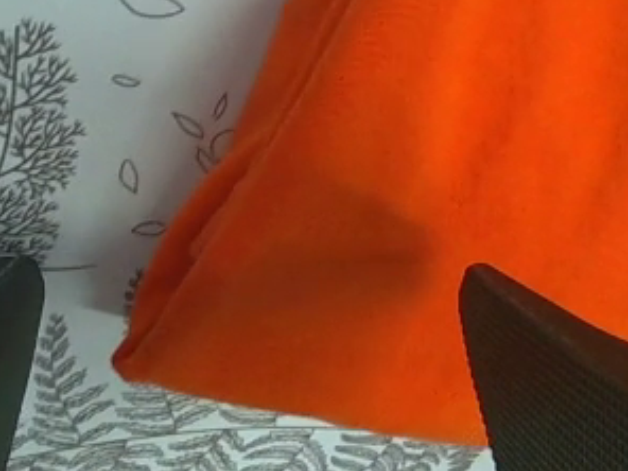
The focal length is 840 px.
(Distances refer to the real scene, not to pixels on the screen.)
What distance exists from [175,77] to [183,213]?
2.6 centimetres

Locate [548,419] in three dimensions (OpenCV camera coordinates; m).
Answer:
(0.029, 0.023, 0.107)

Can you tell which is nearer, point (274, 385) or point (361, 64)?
point (361, 64)

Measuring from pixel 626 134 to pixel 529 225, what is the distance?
0.026m

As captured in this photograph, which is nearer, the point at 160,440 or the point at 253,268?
the point at 253,268

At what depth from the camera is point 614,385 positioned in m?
0.092

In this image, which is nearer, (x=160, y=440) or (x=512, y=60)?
(x=512, y=60)

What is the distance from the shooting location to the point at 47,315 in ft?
0.511

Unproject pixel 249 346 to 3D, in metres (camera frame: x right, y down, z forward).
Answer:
(-0.012, 0.021, 0.157)

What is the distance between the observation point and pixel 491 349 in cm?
13.3

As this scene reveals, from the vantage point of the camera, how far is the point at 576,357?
100 millimetres

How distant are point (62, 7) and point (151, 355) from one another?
0.063 metres

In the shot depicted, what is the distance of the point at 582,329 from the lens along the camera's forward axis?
0.112m

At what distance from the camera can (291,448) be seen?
205mm

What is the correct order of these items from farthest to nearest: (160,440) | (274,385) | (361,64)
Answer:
(160,440), (274,385), (361,64)

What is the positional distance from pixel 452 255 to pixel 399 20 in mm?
50

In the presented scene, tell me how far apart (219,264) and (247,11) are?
4.5cm

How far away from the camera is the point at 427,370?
0.565ft

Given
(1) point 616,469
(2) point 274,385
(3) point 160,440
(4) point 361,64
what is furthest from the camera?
(3) point 160,440

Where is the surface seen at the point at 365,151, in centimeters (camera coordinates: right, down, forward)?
(0.9, -1.5, 14.7)

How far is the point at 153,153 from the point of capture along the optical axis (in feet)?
0.487

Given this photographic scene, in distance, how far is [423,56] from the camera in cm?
14.2
